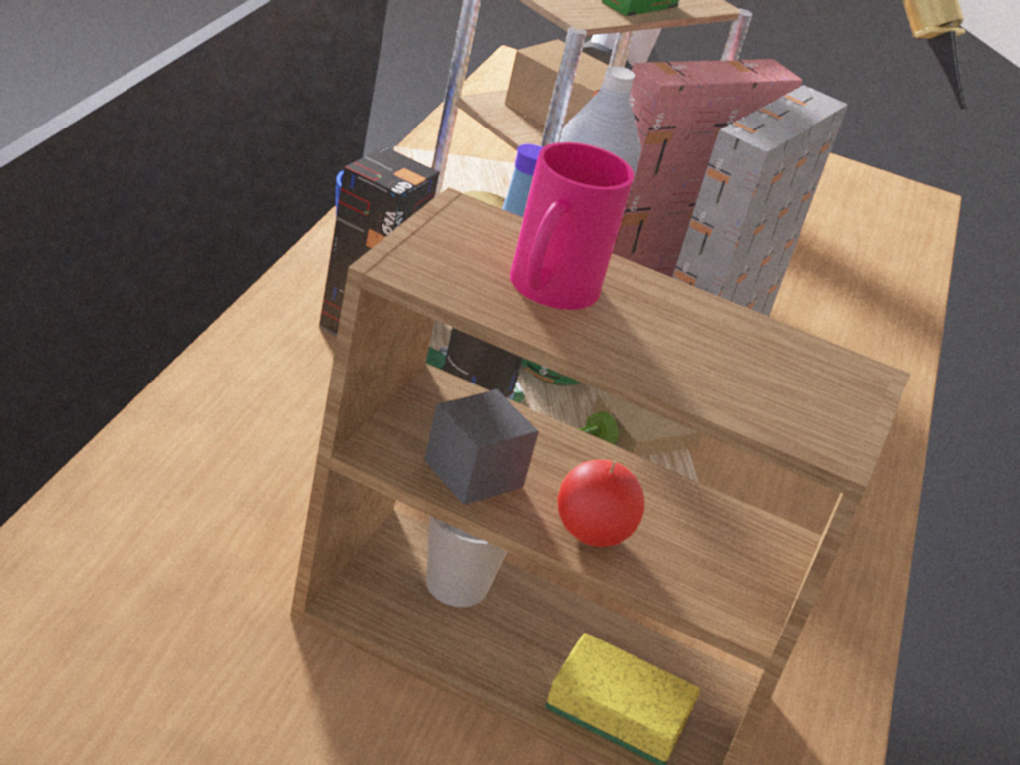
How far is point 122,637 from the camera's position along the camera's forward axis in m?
1.149

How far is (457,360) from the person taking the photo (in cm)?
142.9

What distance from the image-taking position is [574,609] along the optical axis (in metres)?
1.268

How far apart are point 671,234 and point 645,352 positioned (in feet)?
2.248

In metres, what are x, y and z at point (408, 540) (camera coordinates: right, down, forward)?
(-0.091, 0.142, 1.296)

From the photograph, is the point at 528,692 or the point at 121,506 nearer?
the point at 528,692

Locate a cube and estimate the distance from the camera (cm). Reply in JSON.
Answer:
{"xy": [480, 446], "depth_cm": 106.0}

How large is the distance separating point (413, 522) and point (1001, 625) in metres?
1.681

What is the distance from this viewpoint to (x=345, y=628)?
1.192 meters

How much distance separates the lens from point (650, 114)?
1543mm

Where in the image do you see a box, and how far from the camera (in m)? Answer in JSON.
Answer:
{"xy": [758, 198], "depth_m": 1.483}

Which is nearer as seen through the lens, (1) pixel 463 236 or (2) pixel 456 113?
(1) pixel 463 236

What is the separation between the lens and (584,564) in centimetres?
106.4

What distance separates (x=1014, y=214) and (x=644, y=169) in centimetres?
291.6

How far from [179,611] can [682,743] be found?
424 millimetres

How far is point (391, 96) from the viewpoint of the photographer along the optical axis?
3.948m

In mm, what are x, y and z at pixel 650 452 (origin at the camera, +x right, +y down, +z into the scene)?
(146, 73, 1495)

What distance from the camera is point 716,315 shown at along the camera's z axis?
106.7 cm

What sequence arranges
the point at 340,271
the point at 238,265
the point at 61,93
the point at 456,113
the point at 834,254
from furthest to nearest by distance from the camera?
the point at 61,93, the point at 238,265, the point at 834,254, the point at 456,113, the point at 340,271
